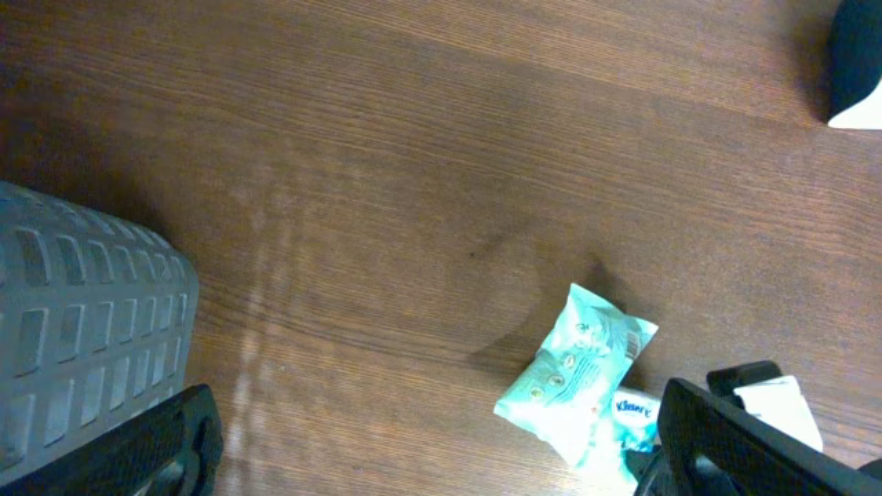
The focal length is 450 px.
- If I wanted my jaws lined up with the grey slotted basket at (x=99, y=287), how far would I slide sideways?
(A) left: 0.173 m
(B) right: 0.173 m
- A
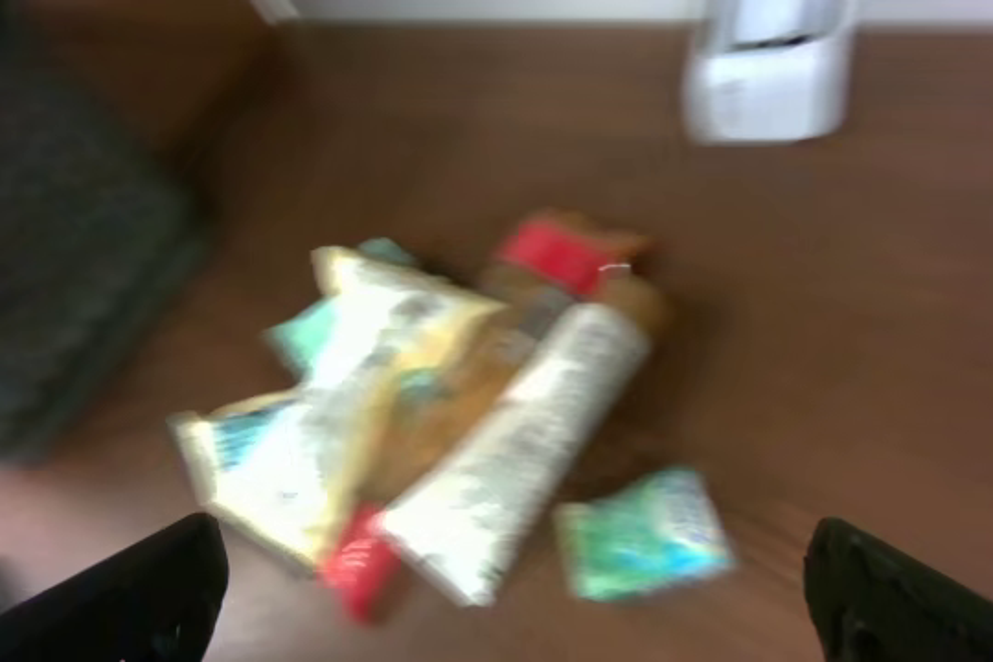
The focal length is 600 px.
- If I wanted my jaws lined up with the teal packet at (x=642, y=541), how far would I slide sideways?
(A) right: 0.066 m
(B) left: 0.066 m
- A
